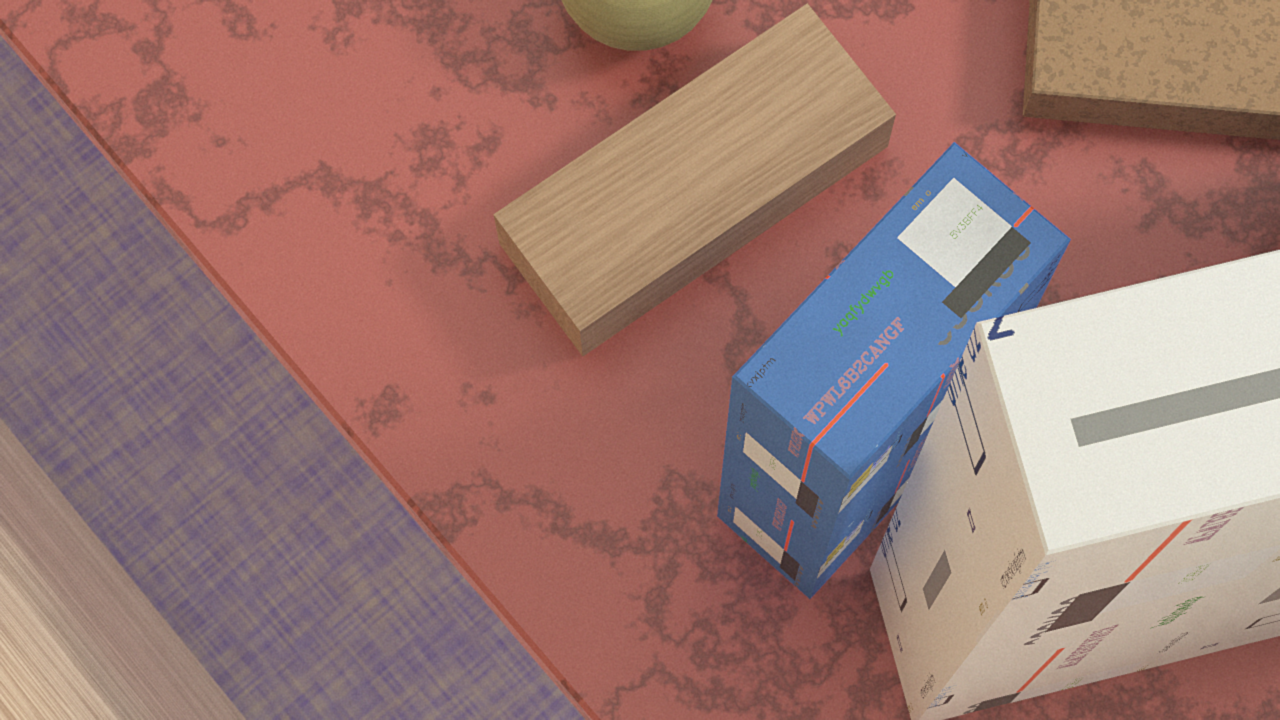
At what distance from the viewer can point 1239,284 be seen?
1.783 feet

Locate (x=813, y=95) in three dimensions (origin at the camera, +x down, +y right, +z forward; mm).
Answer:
(-90, 59, 830)

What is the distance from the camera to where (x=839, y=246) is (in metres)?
0.848

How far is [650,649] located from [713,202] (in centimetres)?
15.0

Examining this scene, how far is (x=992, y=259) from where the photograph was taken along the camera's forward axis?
0.661m

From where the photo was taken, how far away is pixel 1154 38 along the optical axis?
843 mm

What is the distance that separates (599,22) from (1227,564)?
12.54 inches

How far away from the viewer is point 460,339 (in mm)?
840

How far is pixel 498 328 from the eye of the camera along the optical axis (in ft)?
2.759

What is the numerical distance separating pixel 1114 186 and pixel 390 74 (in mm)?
257

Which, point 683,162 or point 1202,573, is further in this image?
point 683,162

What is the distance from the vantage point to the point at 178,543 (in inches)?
60.93

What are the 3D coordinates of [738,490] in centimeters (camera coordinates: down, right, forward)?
(4.1, 3.1, 76.2)

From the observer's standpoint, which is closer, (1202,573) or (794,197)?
(1202,573)

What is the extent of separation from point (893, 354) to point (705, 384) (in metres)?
0.187

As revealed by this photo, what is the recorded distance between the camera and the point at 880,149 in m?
0.855

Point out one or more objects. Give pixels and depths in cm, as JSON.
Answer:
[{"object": "block", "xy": [694, 179], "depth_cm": 82.3}]

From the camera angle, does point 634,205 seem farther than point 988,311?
Yes
